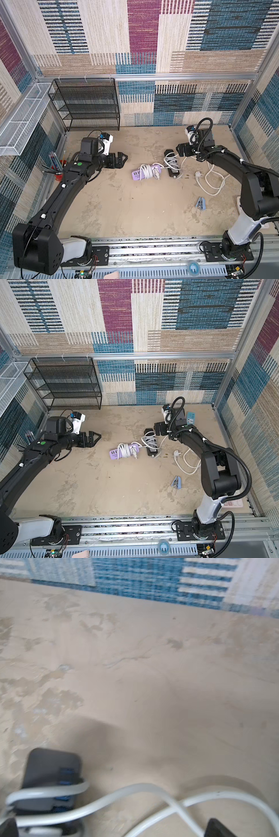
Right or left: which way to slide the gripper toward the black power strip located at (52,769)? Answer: left
